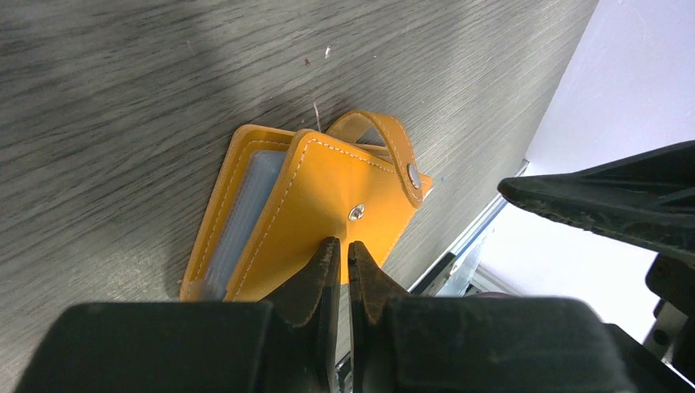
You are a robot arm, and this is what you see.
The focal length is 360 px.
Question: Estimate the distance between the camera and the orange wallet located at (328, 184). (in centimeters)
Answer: Approx. 12 cm.

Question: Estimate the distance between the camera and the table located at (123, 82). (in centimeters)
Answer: Approx. 8 cm.

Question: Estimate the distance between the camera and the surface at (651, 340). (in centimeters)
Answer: Approx. 15 cm.

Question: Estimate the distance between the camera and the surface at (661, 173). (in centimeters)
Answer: Approx. 12 cm.

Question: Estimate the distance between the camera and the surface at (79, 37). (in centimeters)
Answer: Approx. 7 cm.

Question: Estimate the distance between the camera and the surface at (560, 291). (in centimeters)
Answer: Approx. 63 cm.

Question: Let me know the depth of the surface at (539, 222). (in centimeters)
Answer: Approx. 58 cm.

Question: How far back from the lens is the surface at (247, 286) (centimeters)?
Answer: Approx. 12 cm.

